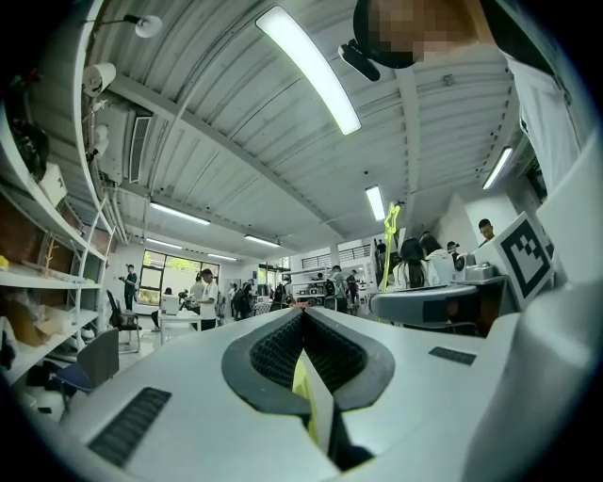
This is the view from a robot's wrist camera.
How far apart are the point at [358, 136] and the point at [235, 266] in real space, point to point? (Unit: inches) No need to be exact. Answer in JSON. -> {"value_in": 255}
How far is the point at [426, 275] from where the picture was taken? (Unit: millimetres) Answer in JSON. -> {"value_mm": 1052}
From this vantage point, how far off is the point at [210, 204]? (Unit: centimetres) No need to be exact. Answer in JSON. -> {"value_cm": 279}
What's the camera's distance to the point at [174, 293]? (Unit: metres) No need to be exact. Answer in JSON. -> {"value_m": 4.05}
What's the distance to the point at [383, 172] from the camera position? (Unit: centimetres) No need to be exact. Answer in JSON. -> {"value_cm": 225}
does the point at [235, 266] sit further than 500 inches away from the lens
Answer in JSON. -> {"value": false}
